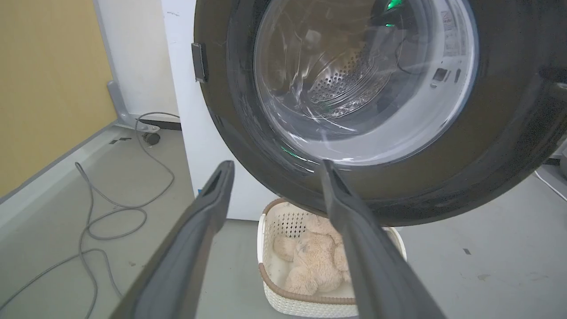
Between the spot at [247, 286] and the spot at [106, 153], the lens is nearest to the spot at [247, 286].
Between the spot at [133, 98] and the spot at [435, 247], the one lying at greater depth is the spot at [133, 98].
The spot at [299, 268] appears at a camera distance of 19.1 inches.
